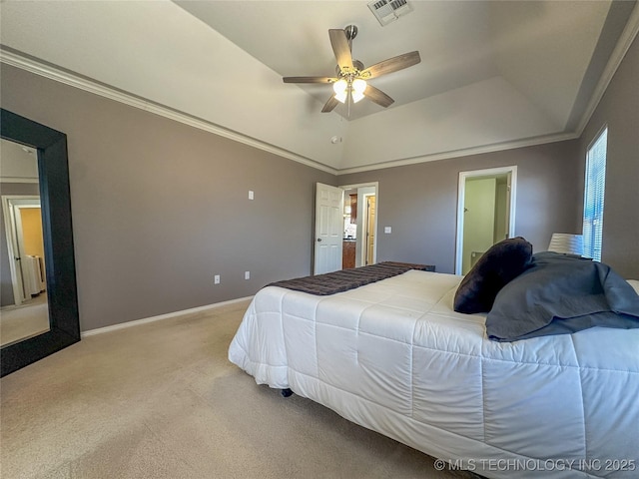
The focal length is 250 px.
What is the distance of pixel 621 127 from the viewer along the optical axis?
173 centimetres

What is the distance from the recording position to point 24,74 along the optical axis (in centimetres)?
208

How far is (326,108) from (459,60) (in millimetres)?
1532

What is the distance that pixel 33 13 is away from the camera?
6.07ft

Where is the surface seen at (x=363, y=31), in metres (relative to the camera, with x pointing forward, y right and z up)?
(2.37, 0.42, 1.98)

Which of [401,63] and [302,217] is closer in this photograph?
[401,63]

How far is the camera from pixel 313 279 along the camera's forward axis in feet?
6.22

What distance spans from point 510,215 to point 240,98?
411 centimetres

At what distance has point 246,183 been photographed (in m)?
3.82

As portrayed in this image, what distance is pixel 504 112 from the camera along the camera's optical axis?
3.30 metres

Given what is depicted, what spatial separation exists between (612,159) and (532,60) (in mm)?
1157

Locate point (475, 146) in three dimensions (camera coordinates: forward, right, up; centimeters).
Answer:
(380, 238, 142)

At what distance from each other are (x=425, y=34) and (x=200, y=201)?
311 centimetres

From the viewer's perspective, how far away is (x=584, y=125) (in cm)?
290

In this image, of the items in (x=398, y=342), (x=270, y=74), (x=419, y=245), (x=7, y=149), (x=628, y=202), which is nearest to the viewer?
(x=398, y=342)

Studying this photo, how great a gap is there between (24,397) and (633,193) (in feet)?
13.0

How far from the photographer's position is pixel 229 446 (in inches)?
48.1

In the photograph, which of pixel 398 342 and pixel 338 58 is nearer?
pixel 398 342

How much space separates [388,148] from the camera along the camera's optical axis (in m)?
4.42

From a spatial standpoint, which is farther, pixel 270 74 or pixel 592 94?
pixel 270 74

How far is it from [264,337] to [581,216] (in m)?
3.82

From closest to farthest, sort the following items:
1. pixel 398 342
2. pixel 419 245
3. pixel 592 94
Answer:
pixel 398 342, pixel 592 94, pixel 419 245

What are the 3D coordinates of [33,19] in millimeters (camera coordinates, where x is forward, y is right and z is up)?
(1876, -2155, 1658)
